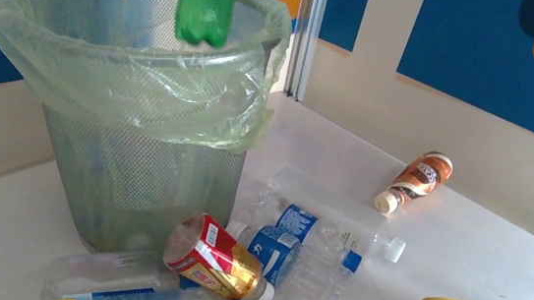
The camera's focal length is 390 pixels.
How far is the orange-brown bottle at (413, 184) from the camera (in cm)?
63.4
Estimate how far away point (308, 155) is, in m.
0.727
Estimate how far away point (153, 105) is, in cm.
30.9
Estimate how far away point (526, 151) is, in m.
0.659
